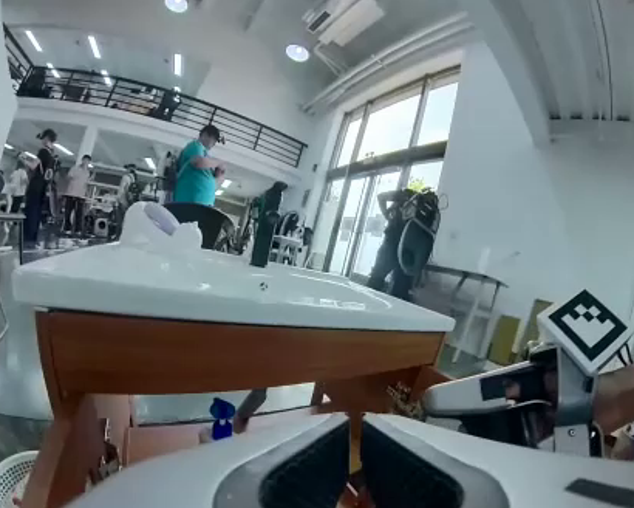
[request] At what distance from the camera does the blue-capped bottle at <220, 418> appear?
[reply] 27.5 cm
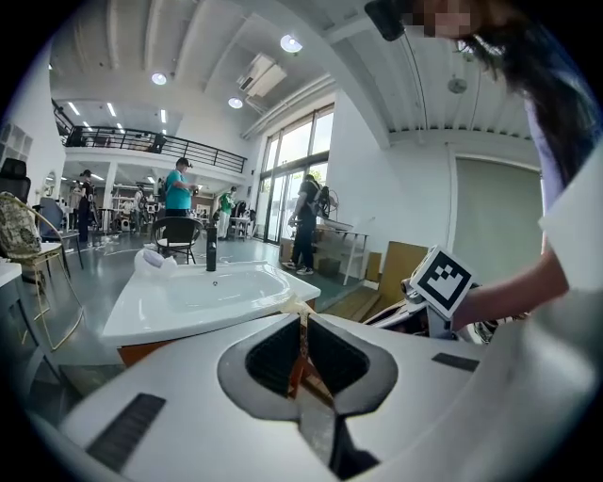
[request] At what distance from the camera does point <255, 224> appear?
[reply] 514.9 cm
